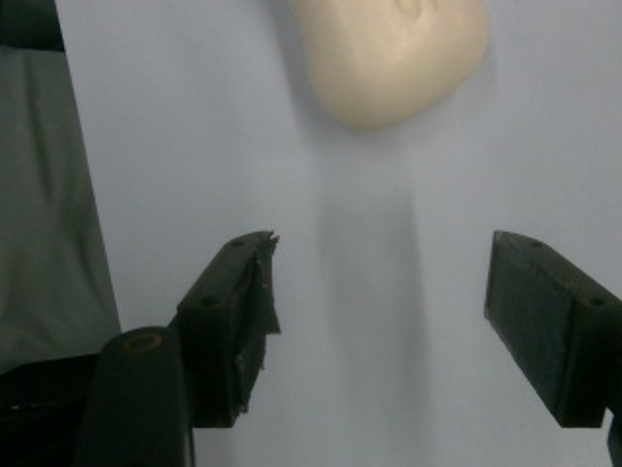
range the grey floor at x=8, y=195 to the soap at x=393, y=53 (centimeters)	17.9
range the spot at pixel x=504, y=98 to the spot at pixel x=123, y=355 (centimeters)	13.2
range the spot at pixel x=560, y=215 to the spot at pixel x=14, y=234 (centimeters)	22.1
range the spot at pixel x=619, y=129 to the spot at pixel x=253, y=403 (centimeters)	16.0
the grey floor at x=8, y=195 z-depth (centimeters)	19.3
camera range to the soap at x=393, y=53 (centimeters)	10.0
